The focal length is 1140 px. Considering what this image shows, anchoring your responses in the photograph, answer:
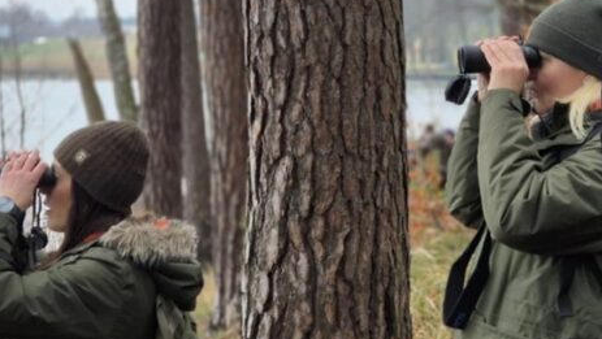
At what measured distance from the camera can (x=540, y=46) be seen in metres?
3.11

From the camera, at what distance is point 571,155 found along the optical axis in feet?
9.76

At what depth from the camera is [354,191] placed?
136 inches

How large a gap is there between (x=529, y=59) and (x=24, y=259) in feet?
5.15

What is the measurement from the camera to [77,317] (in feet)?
10.4

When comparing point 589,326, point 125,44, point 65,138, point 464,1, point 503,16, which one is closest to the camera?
point 589,326

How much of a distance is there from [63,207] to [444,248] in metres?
4.31

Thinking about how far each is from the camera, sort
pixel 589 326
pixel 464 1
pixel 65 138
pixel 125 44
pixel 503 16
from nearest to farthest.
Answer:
pixel 589 326 < pixel 65 138 < pixel 503 16 < pixel 125 44 < pixel 464 1

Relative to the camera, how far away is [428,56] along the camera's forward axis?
14716mm

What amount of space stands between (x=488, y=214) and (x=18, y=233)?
1.36 metres

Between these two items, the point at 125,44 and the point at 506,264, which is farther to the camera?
the point at 125,44

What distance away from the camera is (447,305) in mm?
3121

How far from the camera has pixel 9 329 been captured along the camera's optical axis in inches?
122

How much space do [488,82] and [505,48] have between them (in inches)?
4.4

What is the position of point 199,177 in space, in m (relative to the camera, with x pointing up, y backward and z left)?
(-0.08, -12.37, 1.08)

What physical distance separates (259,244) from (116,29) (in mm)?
11917

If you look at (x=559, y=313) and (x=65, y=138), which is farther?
(x=65, y=138)

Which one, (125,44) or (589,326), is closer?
(589,326)

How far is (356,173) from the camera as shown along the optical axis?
11.3 feet

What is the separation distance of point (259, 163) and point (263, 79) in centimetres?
25

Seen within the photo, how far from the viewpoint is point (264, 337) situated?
349cm

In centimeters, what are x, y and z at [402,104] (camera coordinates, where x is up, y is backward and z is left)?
(21, -360, -32)

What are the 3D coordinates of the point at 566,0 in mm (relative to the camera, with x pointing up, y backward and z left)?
(474, -3144, -745)
